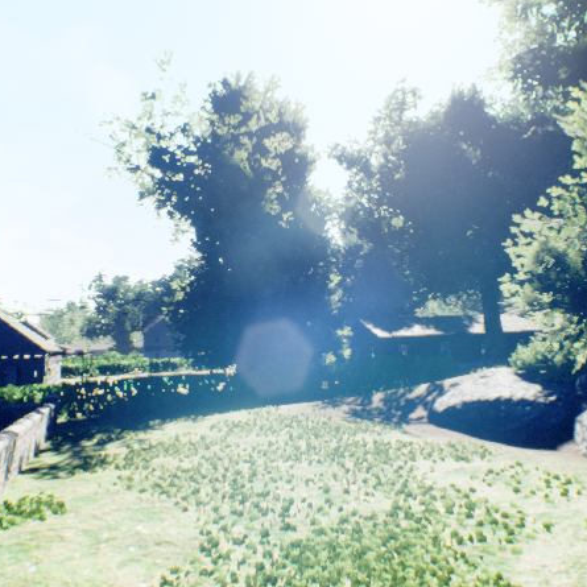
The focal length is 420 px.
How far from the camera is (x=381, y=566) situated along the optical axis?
14.4ft

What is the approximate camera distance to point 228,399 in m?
23.0

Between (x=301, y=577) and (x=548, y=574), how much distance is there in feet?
7.83

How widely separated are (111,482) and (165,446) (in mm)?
2502

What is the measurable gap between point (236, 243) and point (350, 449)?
22997 mm

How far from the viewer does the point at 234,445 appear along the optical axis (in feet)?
33.6

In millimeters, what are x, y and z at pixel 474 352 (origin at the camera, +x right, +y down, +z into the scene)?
(20453, 6574, 47625)

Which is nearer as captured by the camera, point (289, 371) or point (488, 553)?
point (488, 553)

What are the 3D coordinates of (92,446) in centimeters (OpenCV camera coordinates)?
(-484, 367, 1057)

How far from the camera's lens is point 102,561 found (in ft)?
15.8

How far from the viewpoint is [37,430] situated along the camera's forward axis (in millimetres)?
10134

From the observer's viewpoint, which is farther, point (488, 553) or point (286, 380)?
point (286, 380)

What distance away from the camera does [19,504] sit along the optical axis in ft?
21.9

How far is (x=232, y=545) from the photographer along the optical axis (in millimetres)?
5157

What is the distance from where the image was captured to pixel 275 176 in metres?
33.0

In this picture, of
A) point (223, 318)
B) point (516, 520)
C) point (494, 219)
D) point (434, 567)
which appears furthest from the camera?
point (494, 219)

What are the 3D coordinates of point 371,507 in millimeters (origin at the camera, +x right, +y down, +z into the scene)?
(1100, 2978, 6077)

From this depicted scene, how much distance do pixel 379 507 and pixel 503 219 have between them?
36334 mm

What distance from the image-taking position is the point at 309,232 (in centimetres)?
3210

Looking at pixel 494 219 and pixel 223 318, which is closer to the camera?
pixel 223 318

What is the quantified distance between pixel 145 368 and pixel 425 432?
56396mm

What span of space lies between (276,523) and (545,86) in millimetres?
30683

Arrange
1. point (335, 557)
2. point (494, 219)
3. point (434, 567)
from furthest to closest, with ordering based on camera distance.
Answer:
point (494, 219), point (335, 557), point (434, 567)
